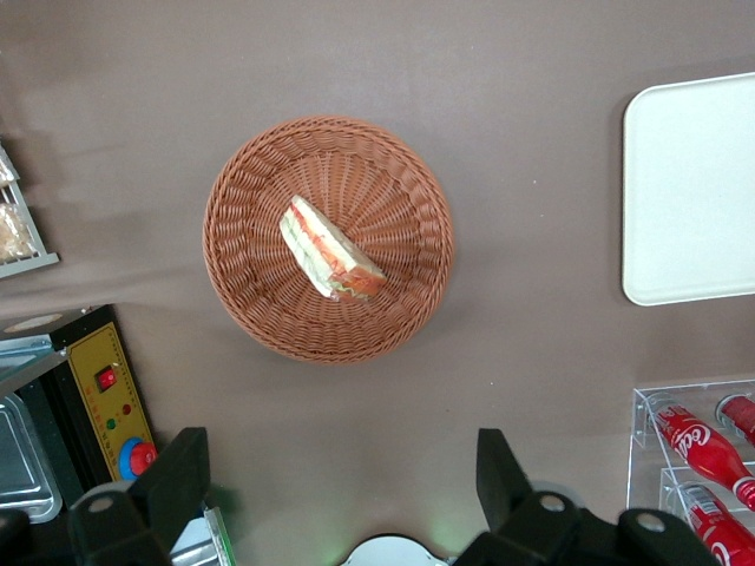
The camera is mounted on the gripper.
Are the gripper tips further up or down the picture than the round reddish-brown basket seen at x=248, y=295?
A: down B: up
A
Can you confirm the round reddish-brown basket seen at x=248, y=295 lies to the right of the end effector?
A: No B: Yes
A
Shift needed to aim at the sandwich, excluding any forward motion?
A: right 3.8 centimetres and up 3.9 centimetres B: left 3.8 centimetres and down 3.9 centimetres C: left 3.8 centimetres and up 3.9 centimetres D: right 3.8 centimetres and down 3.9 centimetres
C
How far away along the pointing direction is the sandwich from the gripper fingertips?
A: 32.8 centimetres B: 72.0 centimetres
A
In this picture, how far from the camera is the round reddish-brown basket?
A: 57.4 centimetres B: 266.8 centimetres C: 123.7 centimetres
A
